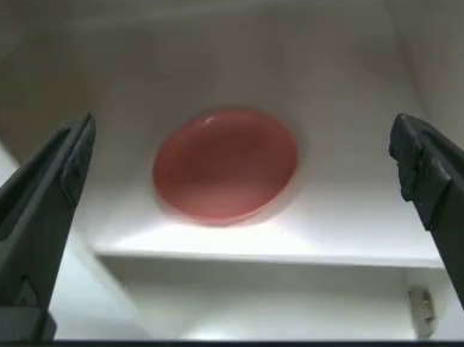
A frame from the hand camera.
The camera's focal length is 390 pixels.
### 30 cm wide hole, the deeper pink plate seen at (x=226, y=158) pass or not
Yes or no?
yes

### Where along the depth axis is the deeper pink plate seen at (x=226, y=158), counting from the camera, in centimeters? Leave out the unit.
43.9

